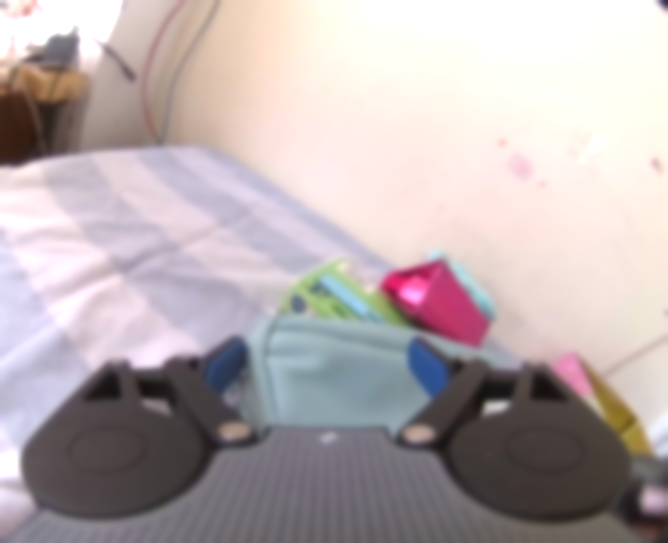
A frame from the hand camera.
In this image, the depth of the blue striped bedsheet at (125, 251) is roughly 17.9 cm.
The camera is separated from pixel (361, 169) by 37.7 cm.
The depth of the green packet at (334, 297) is 21.3 cm.
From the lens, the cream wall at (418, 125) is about 33.4 cm away.
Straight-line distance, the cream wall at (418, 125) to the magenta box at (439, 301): 22.6 cm.
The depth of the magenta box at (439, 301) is 22.3 cm.
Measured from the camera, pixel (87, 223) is 17.6 cm away.
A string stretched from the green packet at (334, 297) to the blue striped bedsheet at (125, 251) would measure 14.8 cm.
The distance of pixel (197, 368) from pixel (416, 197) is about 33.8 cm.
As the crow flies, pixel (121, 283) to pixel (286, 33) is 37.9 cm.
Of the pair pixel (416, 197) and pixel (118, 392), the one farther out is pixel (416, 197).
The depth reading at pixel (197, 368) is 9.3 cm.
